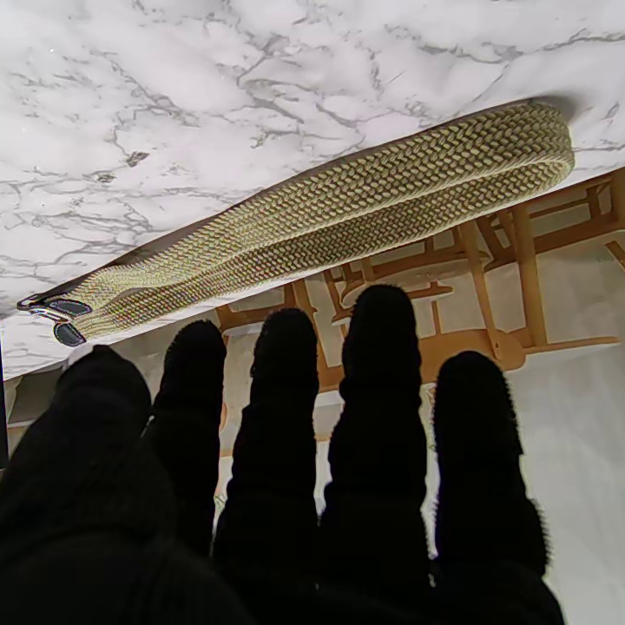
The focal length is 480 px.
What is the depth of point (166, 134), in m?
0.228
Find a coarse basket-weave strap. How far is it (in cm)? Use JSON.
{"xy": [387, 196], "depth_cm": 27.5}
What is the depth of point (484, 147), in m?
0.251
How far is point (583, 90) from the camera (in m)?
0.248
